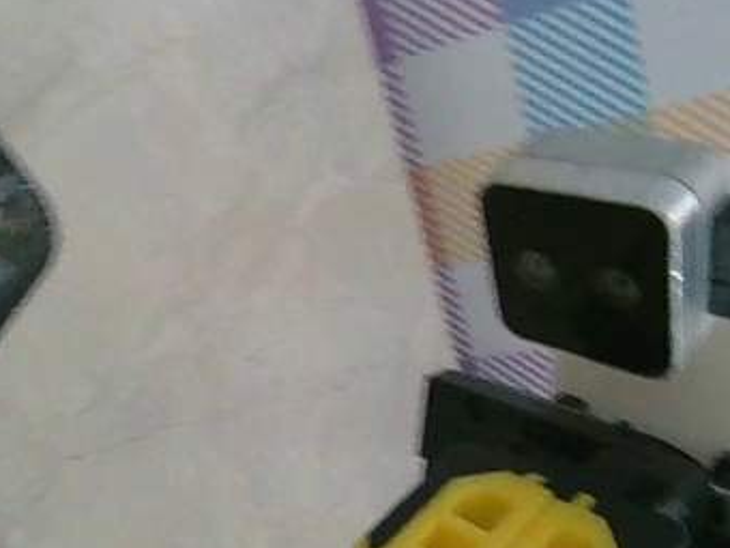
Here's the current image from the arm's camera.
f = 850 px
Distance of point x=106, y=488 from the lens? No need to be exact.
Approx. 0.33 meters.
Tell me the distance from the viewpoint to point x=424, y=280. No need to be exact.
Approx. 0.66 meters.
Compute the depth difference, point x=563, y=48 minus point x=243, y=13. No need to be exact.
Approx. 0.18 meters.
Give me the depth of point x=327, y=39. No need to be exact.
Approx. 0.57 meters.
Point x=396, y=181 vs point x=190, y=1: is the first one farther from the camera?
Yep.
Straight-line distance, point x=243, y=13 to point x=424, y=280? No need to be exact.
Approx. 0.26 meters.
